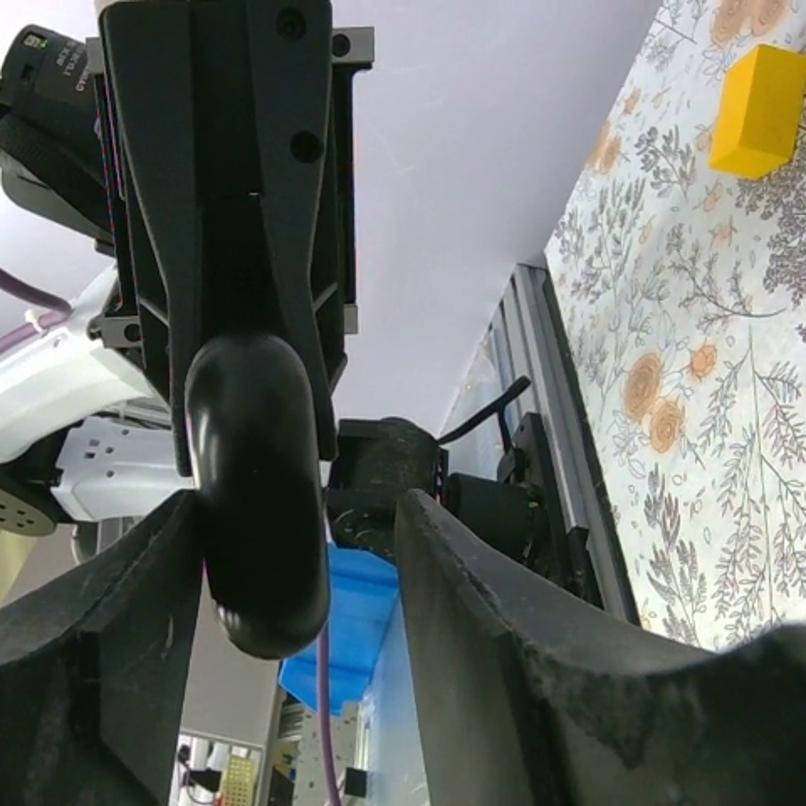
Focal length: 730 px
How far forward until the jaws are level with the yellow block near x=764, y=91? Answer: 0.236 m
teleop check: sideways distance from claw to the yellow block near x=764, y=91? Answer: right 0.208 m
